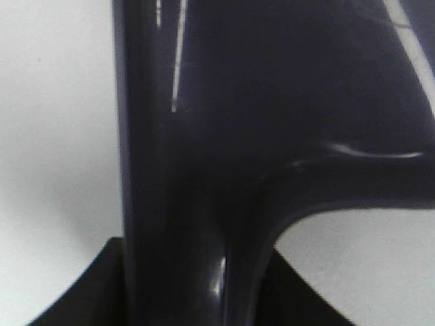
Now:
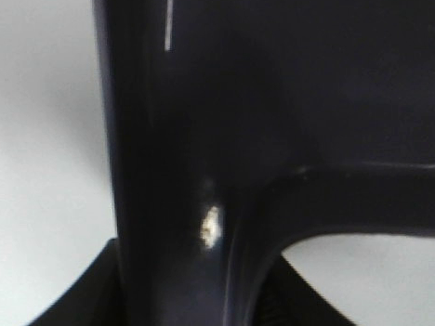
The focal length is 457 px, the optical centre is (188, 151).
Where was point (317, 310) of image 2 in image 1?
on the gripper
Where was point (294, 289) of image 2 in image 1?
on the gripper
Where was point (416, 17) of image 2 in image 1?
out of view
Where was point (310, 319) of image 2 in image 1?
on the gripper
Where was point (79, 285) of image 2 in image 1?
on the gripper
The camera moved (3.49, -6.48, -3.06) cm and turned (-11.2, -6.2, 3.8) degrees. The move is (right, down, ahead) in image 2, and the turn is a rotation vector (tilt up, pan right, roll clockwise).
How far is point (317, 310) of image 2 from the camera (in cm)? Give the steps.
Match in image 1: it moves with the camera, so can't triangulate
Estimated depth ≈ 8.4 cm
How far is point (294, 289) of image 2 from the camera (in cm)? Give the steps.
Match in image 1: it moves with the camera, so can't triangulate
Estimated depth ≈ 9.2 cm
